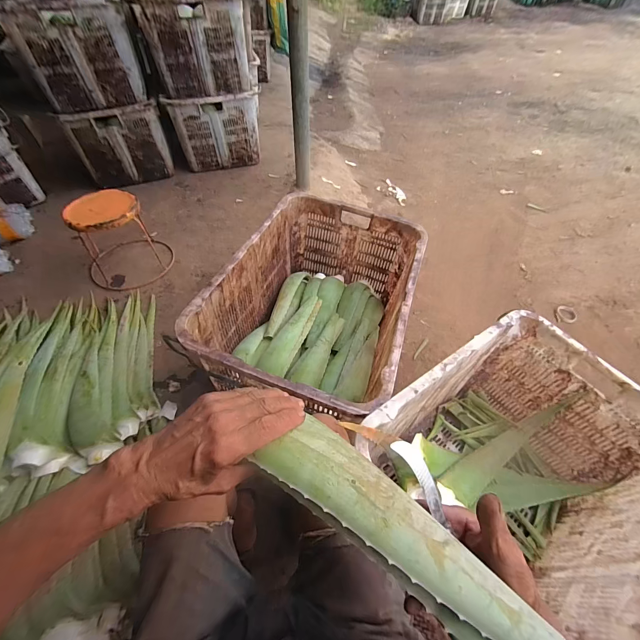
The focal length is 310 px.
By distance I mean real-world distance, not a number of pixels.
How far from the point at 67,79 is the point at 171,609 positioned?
1.609 metres

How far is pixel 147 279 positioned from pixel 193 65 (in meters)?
0.880

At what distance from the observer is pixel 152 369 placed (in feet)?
2.903

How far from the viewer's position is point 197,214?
1358mm

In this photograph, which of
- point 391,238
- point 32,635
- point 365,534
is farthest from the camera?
point 391,238

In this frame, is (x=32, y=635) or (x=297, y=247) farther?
(x=297, y=247)

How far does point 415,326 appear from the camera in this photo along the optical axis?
117.1 centimetres

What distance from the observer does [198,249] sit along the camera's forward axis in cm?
124.0

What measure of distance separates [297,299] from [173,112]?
1.017 metres

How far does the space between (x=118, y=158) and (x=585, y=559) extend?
1.941 metres

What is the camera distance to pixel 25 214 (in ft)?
3.762

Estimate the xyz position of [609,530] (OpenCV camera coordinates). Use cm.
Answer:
(58.4, 42.7, 63.0)

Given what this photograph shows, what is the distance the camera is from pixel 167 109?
4.327 feet

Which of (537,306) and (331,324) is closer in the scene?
(331,324)

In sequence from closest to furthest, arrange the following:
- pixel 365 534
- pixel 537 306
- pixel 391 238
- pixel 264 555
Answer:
pixel 365 534
pixel 264 555
pixel 391 238
pixel 537 306

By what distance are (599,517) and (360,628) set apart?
668 mm

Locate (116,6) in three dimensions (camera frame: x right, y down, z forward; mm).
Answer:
(-699, -1073, 1076)

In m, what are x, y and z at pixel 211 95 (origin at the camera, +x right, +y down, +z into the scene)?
(-0.463, -0.953, 1.331)

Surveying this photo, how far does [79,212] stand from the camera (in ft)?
3.072

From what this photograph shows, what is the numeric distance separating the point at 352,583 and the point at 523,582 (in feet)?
0.651

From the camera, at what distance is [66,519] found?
9.41 inches

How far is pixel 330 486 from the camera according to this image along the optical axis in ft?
0.838

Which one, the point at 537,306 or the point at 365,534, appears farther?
the point at 537,306
